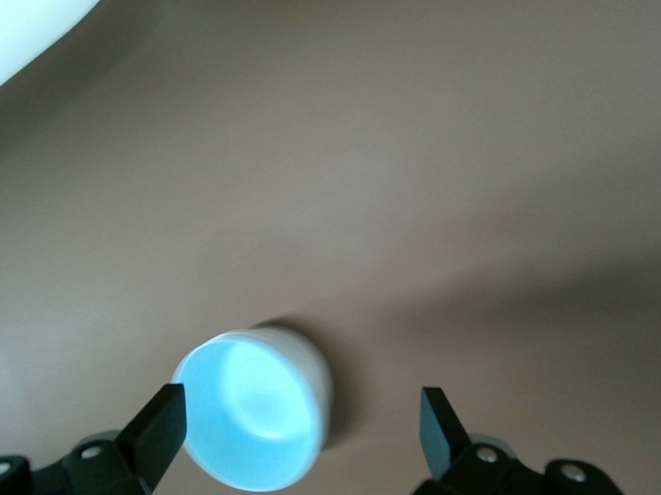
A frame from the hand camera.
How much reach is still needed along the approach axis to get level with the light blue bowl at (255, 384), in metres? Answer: That'd be 0.157 m.
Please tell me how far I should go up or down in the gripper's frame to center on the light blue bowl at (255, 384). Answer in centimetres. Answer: It's 7.0 cm down.
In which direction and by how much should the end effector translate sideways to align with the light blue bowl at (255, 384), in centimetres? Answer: 5.1 cm left.
